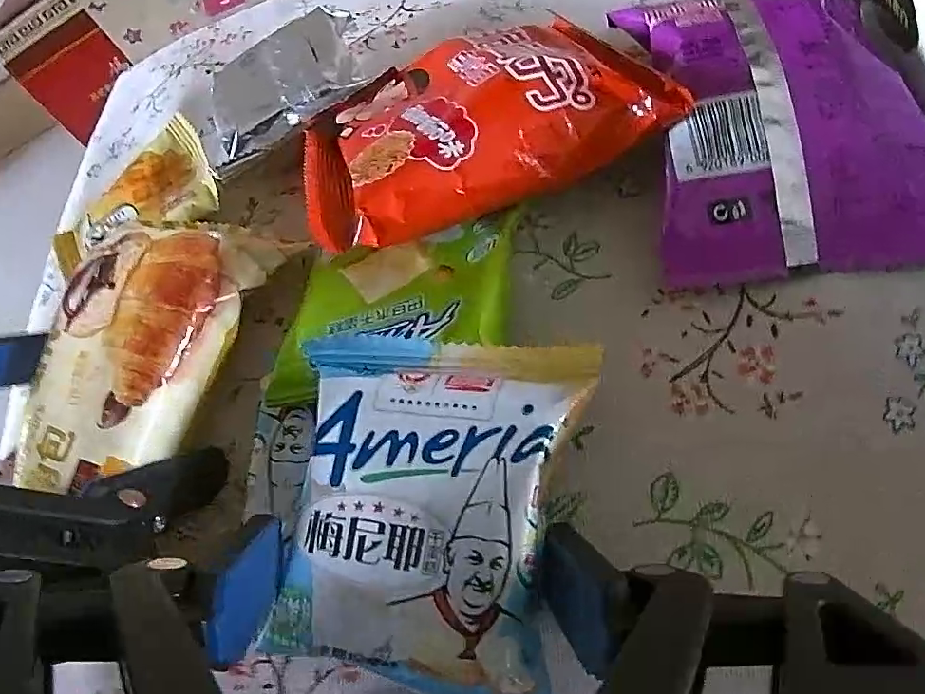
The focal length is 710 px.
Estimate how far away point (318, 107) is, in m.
0.226
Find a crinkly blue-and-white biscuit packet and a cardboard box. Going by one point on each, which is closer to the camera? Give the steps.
Crinkly blue-and-white biscuit packet: at (417, 542), depth ≈ 12.8 cm
Cardboard box: at (42, 36), depth ≈ 51.6 cm
Compare the depths: 12.8 < 51.6
Closer: crinkly blue-and-white biscuit packet
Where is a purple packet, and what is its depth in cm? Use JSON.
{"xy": [807, 157], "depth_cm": 15.6}
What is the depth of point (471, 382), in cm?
13.9
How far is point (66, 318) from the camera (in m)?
0.198
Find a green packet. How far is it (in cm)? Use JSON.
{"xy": [443, 290], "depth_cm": 18.0}
